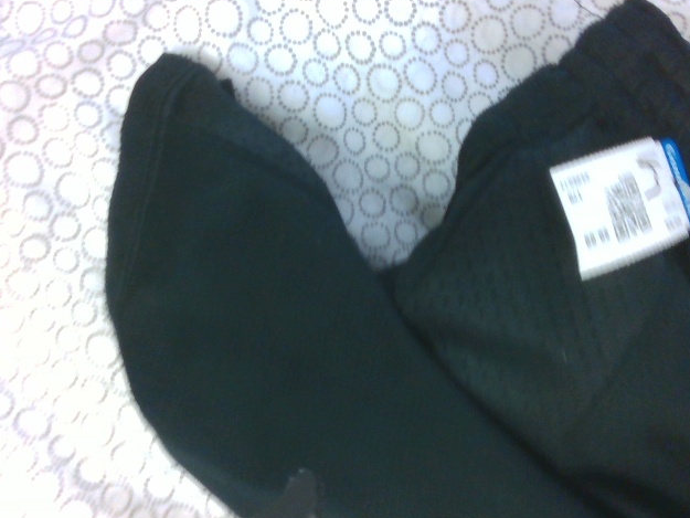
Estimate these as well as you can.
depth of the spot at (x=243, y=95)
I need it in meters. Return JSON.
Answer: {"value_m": 0.299}
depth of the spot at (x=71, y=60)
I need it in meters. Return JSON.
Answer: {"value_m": 0.291}
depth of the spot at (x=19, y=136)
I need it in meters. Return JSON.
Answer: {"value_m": 0.291}
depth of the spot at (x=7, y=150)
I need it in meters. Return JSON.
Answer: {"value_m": 0.291}
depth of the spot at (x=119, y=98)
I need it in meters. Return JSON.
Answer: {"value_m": 0.293}
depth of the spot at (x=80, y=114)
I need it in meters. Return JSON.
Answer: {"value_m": 0.291}
